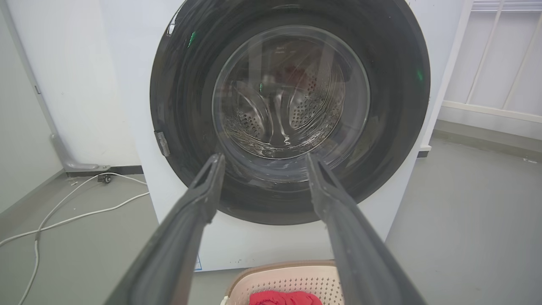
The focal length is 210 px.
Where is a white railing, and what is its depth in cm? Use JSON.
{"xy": [493, 109], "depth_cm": 134.6}
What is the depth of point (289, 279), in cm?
49.0
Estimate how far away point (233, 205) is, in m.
0.441
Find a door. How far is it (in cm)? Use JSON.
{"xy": [182, 106], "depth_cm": 34.8}
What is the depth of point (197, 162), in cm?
39.4
